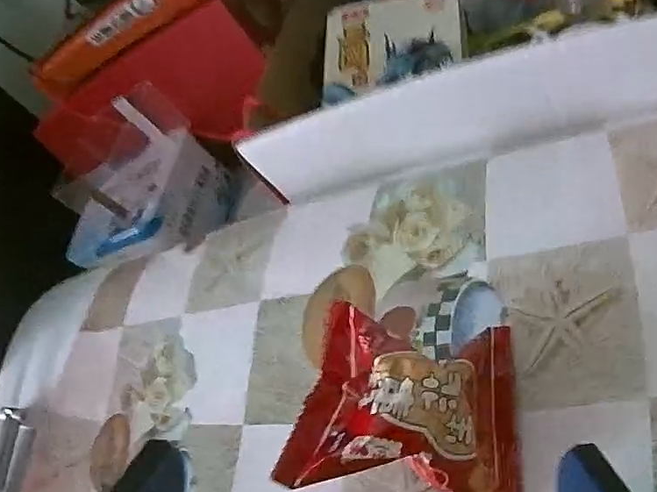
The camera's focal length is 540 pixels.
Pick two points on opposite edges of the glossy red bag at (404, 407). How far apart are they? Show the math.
True size ≈ 7.4 cm
Opposite edges: (311, 392), (515, 426)
Apparent size = √((515 − 311)² + (426 − 392)²) = 207 px
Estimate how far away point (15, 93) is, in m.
0.654
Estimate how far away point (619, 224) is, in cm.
20.2
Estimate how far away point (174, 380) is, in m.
0.295
